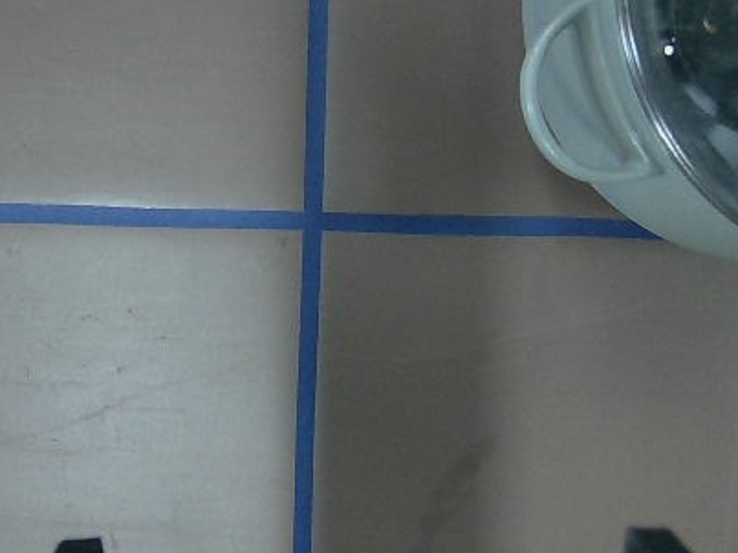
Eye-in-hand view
<question>Guess how far the spot at <390, 266> is from the lens. (in inches)</question>
<answer>Judging by eye, the spot at <390, 266> is 17.8 inches from the camera.</answer>
<question>How far does the camera sit from the spot at <24, 169>? (in inches)</question>
<answer>Looking through the camera, the spot at <24, 169> is about 16.8 inches away.</answer>
<question>At what distance from the camera does the spot at <270, 54> appear? (in inches)</question>
<answer>The estimated depth of the spot at <270, 54> from the camera is 16.8 inches.</answer>
<question>If I'm looking through this camera, how far away is the spot at <359, 306>? (in inches)</question>
<answer>From the lens, the spot at <359, 306> is about 17.9 inches away.</answer>
<question>Between the spot at <253, 293> and the spot at <390, 266>, what's the distance? (in inches)</question>
<answer>distance from the spot at <253, 293> to the spot at <390, 266> is roughly 2.9 inches</answer>
<question>Where along the depth axis is the spot at <418, 270>, counting from the camera? (in inches)</question>
<answer>The depth of the spot at <418, 270> is 17.9 inches.</answer>
<question>Estimate how far from the lens the spot at <253, 293> is. (in inches)</question>
<answer>Judging by eye, the spot at <253, 293> is 17.7 inches from the camera.</answer>
